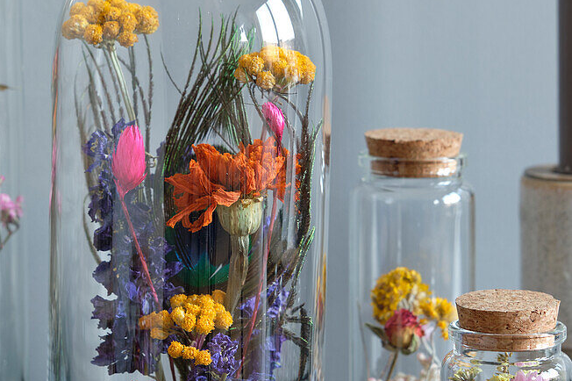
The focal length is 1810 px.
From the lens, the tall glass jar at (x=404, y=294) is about 0.809 meters away.
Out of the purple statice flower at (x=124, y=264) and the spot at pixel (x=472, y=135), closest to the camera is the purple statice flower at (x=124, y=264).
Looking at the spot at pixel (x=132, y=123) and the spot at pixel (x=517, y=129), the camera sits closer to the spot at pixel (x=132, y=123).
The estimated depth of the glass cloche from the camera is 0.706 meters.
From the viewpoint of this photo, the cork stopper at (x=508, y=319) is 0.713 meters away.
